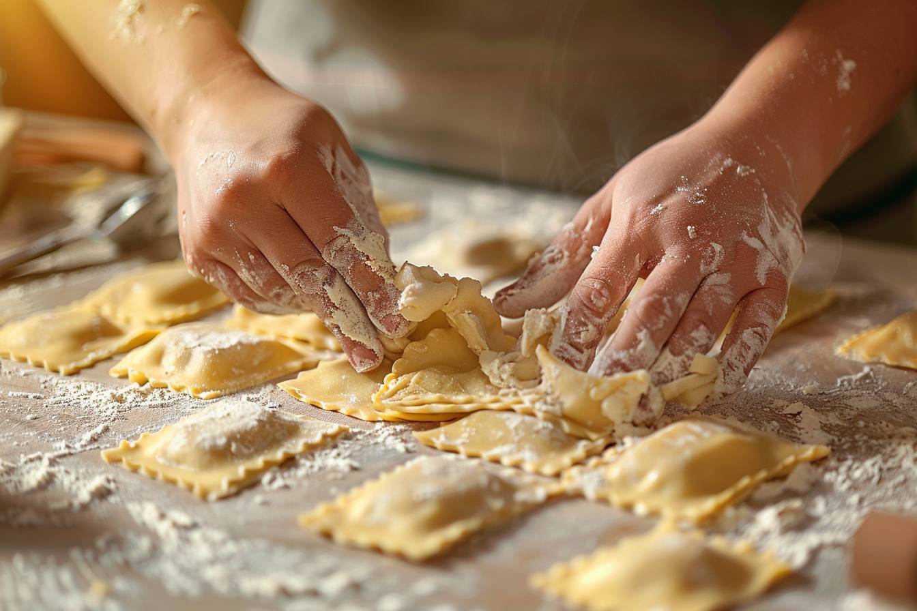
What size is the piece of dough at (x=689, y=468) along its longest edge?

8.5 cm

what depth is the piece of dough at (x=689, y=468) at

40.7 cm

